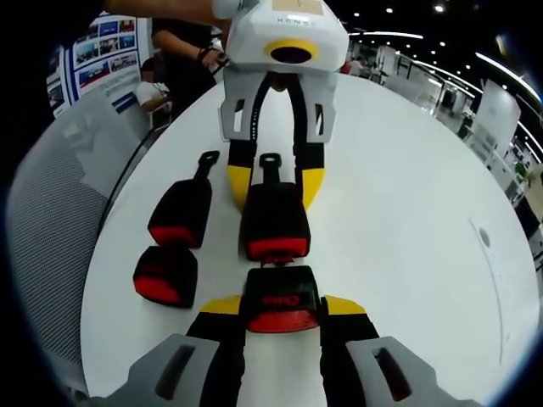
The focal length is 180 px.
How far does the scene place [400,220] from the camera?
0.179 m

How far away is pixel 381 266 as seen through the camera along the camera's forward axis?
145 mm

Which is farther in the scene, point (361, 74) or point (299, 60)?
point (361, 74)

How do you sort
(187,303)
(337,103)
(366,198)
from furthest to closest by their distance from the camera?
(337,103) → (366,198) → (187,303)

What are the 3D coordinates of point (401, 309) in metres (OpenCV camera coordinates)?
(0.114, 0.091, 0.116)

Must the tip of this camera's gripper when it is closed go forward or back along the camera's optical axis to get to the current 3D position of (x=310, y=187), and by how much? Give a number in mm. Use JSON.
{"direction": "forward", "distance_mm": 38}

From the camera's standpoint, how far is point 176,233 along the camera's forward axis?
0.454 feet

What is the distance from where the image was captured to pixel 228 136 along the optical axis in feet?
0.451

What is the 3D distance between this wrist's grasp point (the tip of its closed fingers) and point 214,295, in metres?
0.057

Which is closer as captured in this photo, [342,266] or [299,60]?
[299,60]

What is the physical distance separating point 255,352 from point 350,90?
866 millimetres

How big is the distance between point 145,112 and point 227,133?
1837 mm

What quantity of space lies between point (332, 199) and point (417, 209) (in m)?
0.130

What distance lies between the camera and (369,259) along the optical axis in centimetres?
15.1

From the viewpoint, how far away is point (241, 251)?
6.18 inches

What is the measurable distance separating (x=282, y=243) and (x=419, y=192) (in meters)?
0.234

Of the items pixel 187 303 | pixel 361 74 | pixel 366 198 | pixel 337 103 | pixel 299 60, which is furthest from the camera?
pixel 361 74

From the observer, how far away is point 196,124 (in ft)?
1.106

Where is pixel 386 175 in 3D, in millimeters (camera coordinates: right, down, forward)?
(164, -53, 231)

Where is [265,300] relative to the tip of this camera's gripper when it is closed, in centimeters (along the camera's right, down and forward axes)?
(-1.2, -0.5, -2.3)

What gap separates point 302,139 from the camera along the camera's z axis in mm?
146

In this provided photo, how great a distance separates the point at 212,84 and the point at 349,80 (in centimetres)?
82.4

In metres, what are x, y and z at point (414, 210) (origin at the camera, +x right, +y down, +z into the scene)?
(0.183, 0.001, 0.188)

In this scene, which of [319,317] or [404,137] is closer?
[319,317]

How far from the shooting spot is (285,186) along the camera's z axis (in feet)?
0.573

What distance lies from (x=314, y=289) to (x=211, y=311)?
0.220 feet

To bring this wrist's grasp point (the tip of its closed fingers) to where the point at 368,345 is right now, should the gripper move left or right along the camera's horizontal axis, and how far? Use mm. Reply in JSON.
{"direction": "right", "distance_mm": 31}
